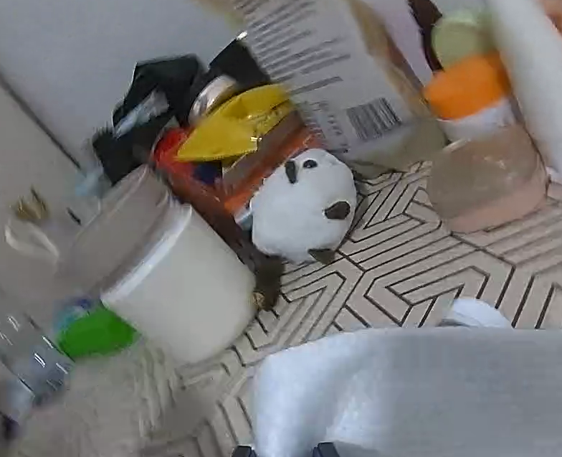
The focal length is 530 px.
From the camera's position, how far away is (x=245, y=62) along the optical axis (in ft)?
1.763

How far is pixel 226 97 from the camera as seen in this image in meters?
0.509

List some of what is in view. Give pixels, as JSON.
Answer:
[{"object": "wipe", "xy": [437, 400]}]

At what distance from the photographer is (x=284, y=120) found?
48.3cm

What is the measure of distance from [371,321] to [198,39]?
1.759ft

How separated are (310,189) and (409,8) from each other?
7.36 inches

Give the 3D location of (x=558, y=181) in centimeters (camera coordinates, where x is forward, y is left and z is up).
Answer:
(29.2, -16.5, 3.5)

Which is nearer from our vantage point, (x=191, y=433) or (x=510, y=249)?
(x=510, y=249)

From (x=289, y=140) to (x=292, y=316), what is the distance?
187mm

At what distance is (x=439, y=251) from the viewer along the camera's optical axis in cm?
31.5

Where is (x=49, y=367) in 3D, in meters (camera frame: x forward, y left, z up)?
(0.565, 0.271, -0.152)

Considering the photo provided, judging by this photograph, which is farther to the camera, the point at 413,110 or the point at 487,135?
the point at 413,110

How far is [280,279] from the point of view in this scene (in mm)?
407

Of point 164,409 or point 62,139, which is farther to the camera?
point 62,139

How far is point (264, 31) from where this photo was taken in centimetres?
43.2

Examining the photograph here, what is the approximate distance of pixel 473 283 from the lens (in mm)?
274

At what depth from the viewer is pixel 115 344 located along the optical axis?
51.9 centimetres

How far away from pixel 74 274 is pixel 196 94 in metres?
0.260
